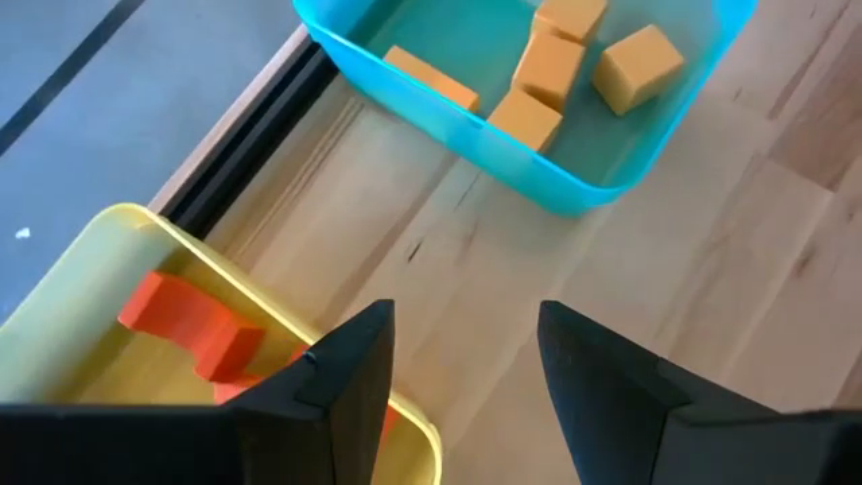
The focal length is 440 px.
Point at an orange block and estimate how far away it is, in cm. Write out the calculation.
Location: (171, 311)
Endpoints: (136, 291), (246, 362)
Span in pixels = sqrt((246 - 136)^2 + (362 - 291)^2) = 131 px
Actual span: about 6.6 cm
Distance from the camera = focal length * actual span / span in pixels = 440 * 6.6 / 131 = 22.2 cm
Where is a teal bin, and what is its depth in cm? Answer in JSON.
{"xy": [465, 34], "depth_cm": 27.1}
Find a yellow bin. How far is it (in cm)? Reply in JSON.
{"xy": [76, 359], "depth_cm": 23.2}
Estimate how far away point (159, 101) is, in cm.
131.3
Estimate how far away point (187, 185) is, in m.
0.25
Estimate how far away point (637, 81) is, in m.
0.22
